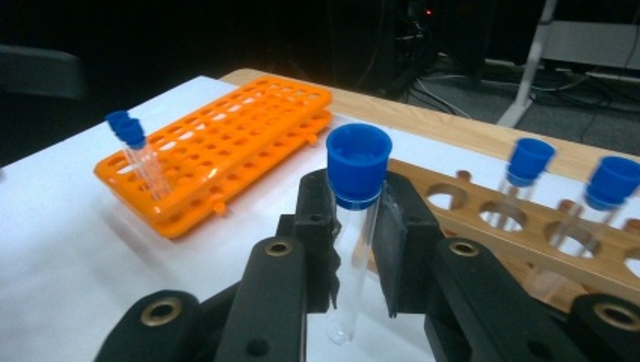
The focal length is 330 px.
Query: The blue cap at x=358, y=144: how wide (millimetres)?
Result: Around 13 millimetres across.
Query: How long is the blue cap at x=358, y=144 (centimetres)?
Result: Somewhere around 2.0 centimetres.
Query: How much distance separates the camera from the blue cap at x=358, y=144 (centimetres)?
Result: 7.3 centimetres or so.
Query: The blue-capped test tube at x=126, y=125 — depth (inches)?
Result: It's 9.3 inches away.
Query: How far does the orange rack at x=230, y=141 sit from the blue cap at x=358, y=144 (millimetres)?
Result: Somewhere around 277 millimetres.
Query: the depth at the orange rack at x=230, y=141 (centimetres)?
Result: The camera is 33.0 centimetres from the orange rack at x=230, y=141.
